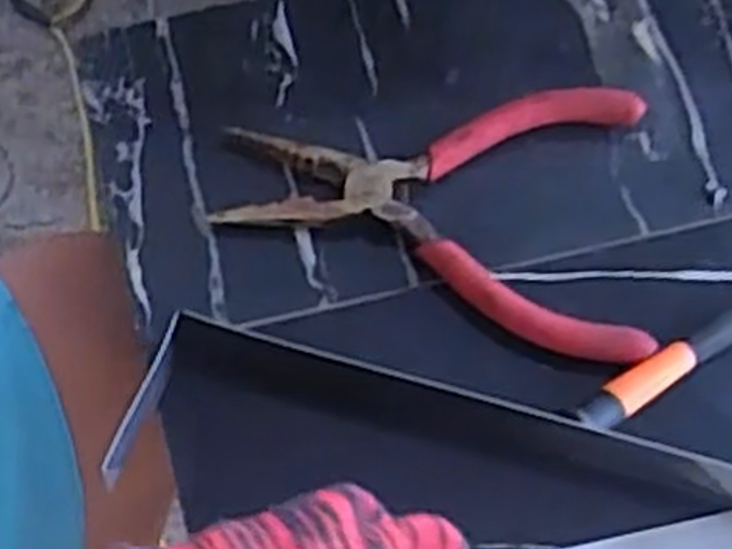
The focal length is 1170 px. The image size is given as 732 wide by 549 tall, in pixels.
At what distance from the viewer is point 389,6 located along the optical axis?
1.464 feet

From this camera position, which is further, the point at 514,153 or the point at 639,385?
the point at 514,153

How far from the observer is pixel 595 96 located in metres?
0.426

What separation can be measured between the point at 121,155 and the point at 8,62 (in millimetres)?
763

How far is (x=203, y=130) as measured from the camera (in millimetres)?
415

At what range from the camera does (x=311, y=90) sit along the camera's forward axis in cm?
42.9

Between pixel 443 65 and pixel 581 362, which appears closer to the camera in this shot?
pixel 581 362

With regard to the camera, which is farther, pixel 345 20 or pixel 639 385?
pixel 345 20

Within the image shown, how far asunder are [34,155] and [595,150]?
2.442ft

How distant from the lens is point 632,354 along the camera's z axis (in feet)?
1.270

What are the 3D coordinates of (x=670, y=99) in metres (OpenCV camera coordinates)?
(0.108, -0.062, 0.445)

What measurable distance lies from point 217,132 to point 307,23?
58 millimetres

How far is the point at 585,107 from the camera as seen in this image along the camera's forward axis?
1.401 feet

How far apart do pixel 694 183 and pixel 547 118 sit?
0.185 ft

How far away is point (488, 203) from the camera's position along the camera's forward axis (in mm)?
416

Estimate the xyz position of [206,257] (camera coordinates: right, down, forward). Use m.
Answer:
(-0.054, -0.006, 0.396)

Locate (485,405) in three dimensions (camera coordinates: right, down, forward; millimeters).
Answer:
(36, 40, 360)

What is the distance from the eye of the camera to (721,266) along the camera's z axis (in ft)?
1.369

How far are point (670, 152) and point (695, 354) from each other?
81 millimetres

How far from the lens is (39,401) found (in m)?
0.430

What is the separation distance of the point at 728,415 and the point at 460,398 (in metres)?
0.095
